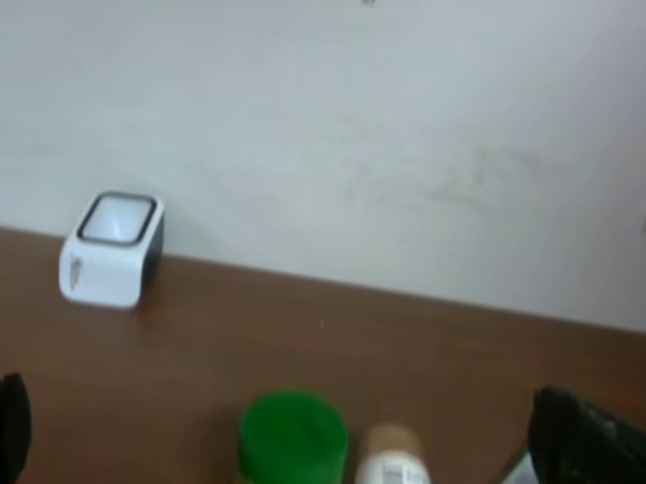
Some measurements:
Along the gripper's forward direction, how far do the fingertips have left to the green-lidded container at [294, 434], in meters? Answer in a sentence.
Ignoring sideways offset, the green-lidded container at [294, 434] is ahead of the fingertips along the tool axis by 0.149 m.
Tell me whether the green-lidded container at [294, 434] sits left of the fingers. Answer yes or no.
no
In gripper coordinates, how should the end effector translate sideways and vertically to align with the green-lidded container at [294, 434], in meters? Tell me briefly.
Go 0.015 m to the right and 0.167 m down.
